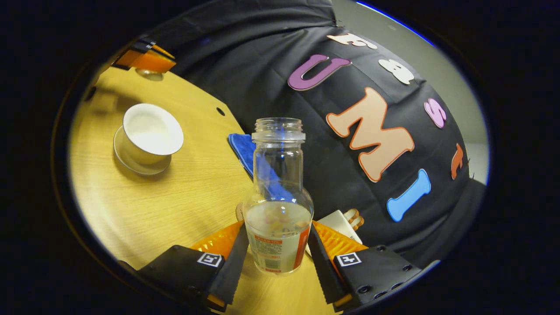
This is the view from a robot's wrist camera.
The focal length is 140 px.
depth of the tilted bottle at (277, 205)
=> Roughly 91 millimeters from the viewpoint.
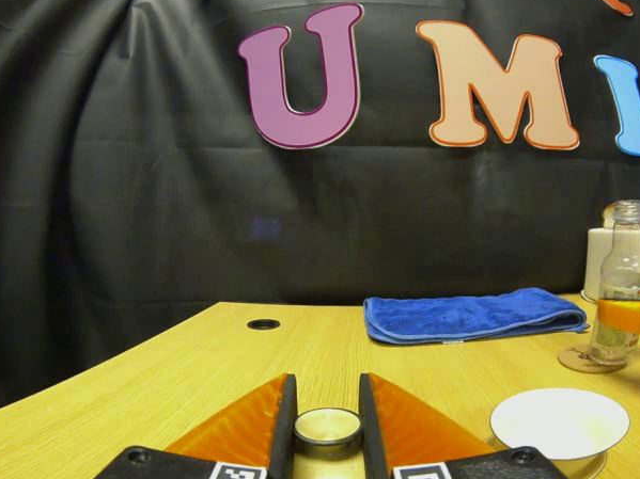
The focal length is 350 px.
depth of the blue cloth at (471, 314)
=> Roughly 500 millimeters from the viewpoint.
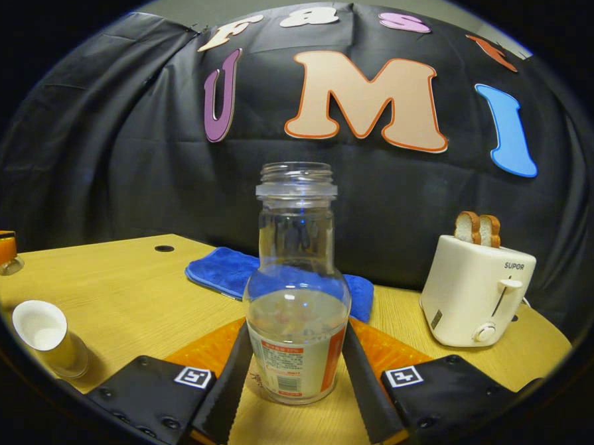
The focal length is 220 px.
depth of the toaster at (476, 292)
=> Roughly 171 millimeters from the viewpoint.
